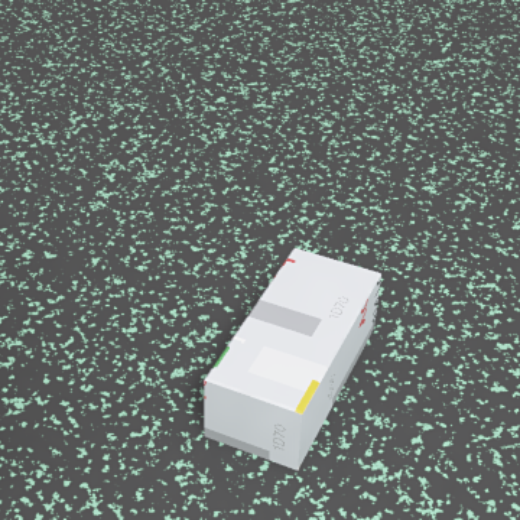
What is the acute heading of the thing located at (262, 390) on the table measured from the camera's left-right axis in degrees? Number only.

66

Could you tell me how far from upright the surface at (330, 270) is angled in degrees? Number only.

90

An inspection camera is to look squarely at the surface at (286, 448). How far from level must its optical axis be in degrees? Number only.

0

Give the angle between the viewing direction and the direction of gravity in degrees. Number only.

51

